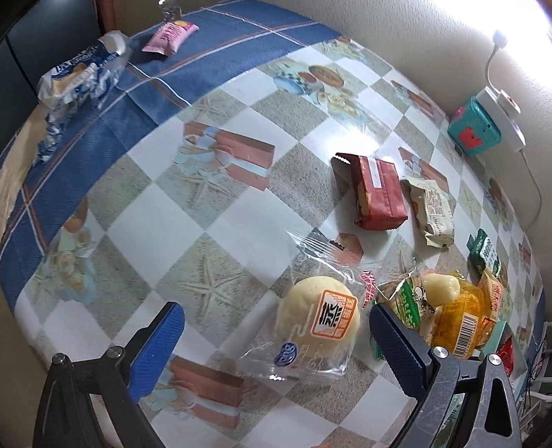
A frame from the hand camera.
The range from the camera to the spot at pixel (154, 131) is 19cm.
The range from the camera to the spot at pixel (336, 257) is 18cm.
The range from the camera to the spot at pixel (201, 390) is 13cm.
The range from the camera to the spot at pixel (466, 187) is 26cm.
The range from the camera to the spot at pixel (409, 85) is 31cm.
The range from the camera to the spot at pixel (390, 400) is 15cm.
